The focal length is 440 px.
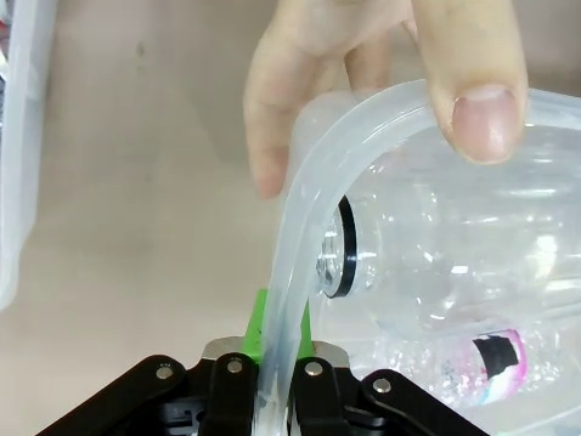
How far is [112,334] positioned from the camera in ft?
1.14

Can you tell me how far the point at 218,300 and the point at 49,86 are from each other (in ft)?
0.69

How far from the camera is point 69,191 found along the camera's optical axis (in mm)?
299

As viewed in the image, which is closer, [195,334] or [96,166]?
[96,166]

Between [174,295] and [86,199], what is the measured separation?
10.4cm

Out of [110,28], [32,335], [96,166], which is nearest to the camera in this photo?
[110,28]

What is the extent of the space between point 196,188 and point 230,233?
44 mm

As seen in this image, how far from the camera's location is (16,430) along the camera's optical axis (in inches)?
14.88

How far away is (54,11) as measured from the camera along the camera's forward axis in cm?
25.1

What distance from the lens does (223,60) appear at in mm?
285

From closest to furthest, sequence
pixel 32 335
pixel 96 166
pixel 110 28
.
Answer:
pixel 110 28, pixel 96 166, pixel 32 335

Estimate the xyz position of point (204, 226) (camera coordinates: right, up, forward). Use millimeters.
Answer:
(-64, -6, 326)

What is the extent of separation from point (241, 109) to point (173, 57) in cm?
6.0

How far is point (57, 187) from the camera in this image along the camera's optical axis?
0.972 ft

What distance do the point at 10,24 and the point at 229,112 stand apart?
0.542ft

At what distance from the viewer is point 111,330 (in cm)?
34.7

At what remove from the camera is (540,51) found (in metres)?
0.32

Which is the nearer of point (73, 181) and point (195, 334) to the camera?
point (73, 181)

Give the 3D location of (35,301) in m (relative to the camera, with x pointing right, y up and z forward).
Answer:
(-0.215, -0.073, 0.326)

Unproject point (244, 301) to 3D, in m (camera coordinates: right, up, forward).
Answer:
(-0.037, -0.069, 0.354)

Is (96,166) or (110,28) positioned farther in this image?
(96,166)

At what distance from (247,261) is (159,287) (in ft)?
0.24

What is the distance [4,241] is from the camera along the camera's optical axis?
0.20m
